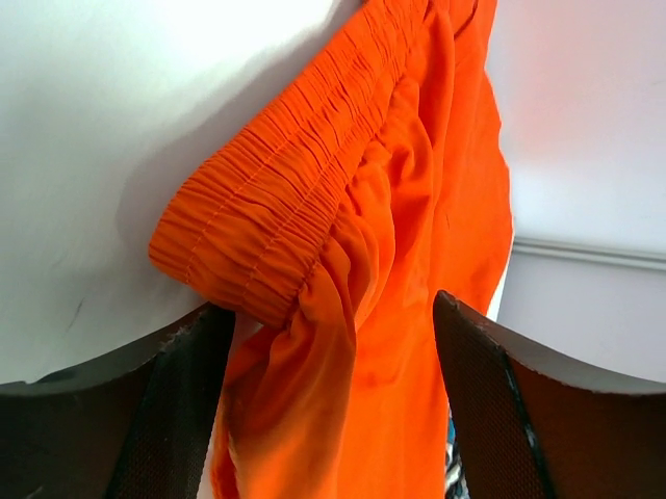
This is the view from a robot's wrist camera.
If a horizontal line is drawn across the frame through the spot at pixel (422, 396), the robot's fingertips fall above it.
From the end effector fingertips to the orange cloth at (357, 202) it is 4.2 cm.
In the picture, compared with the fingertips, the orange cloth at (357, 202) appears higher.
